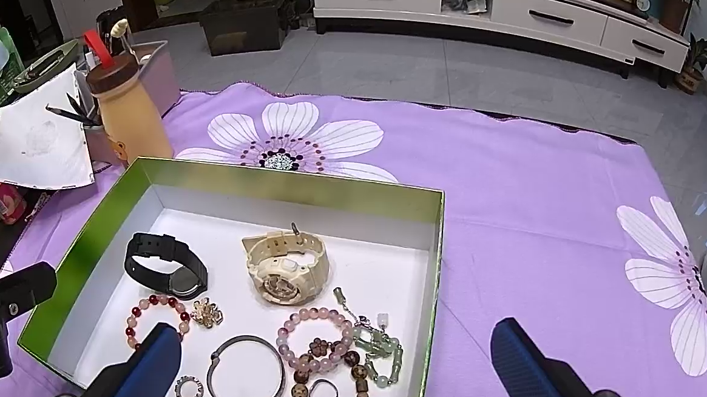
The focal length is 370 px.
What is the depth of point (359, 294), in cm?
29.5
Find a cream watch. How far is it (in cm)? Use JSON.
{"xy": [284, 282], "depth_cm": 27.5}
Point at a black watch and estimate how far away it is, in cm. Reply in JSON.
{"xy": [190, 279], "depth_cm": 30.1}
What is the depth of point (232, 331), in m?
0.28
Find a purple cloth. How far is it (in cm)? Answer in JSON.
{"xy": [544, 230], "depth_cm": 32.7}
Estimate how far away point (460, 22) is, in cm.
152.2
